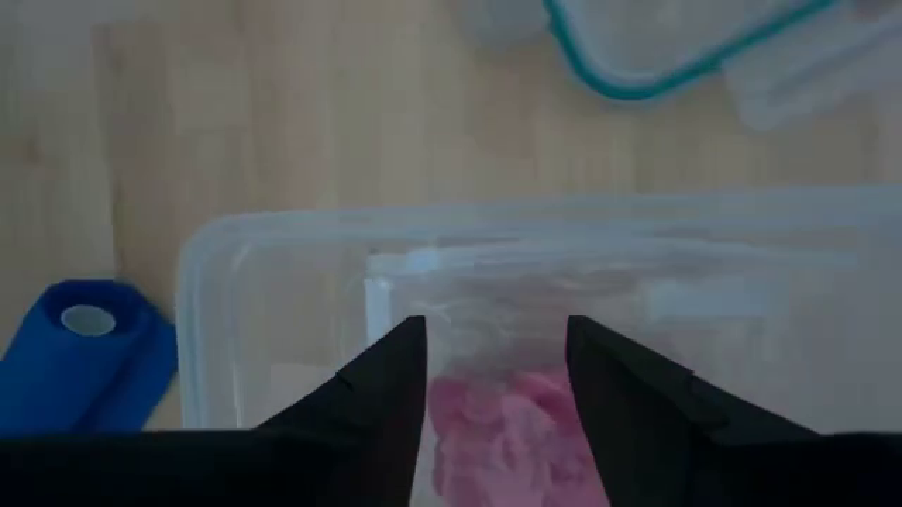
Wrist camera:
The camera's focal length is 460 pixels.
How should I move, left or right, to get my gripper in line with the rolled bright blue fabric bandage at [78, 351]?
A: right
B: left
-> B
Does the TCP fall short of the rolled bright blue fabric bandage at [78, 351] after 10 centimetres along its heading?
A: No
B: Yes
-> A
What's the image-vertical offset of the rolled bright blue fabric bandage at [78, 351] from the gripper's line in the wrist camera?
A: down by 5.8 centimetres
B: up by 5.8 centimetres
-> A
